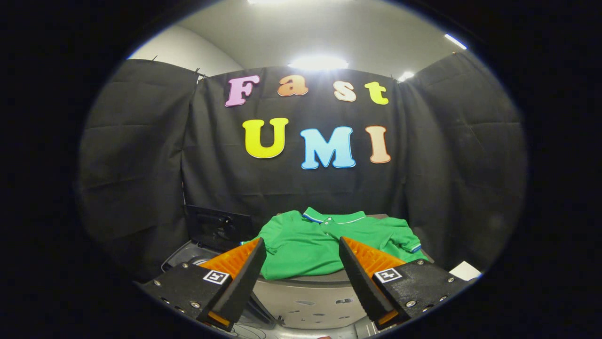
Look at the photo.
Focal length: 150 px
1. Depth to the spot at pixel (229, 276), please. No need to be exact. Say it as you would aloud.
Six centimetres
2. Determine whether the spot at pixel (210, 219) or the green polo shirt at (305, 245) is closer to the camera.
The green polo shirt at (305, 245)
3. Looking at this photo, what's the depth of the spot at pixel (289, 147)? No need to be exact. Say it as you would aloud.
One hundred two centimetres
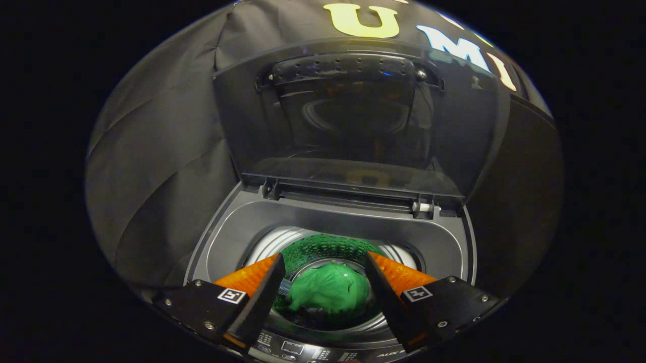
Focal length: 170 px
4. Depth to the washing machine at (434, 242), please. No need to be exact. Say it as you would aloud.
Nineteen centimetres
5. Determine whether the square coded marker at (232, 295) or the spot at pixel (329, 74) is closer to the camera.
The square coded marker at (232, 295)
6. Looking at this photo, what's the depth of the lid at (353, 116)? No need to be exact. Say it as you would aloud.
Sixteen centimetres
